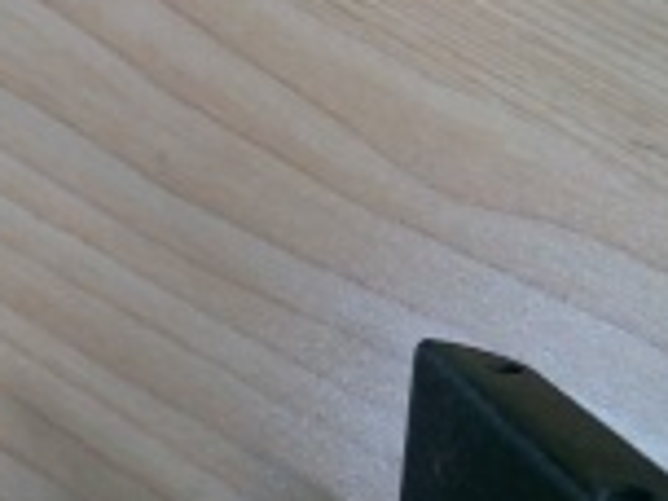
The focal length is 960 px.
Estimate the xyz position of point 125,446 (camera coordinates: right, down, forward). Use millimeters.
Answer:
(-27, 25, 121)

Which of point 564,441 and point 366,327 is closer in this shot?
point 564,441

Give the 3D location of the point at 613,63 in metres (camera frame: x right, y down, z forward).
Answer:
(0.040, -0.028, 0.161)

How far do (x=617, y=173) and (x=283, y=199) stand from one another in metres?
0.048

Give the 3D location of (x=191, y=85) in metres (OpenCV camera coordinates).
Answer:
(-0.022, -0.025, 0.149)

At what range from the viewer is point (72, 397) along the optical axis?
12.3 cm

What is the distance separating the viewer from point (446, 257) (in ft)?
0.464

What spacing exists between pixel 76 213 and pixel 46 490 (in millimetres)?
41

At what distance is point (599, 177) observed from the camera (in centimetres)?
15.1

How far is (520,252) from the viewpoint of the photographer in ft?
0.471

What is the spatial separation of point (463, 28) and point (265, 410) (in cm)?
7.0

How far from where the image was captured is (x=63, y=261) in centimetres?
13.2

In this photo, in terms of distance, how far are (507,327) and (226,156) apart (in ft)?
0.152

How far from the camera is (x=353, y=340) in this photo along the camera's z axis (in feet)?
0.437

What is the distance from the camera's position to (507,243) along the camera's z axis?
14.4 cm

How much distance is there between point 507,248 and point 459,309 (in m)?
0.012

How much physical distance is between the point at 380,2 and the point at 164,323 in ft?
0.212

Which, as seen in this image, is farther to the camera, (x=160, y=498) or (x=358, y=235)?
(x=358, y=235)

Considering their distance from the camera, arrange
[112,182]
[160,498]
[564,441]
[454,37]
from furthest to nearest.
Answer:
[454,37] > [112,182] > [160,498] > [564,441]

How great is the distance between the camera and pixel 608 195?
0.150 meters

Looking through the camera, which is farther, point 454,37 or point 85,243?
point 454,37

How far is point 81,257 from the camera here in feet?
0.435

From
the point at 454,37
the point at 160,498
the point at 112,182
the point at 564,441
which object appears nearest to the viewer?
the point at 564,441
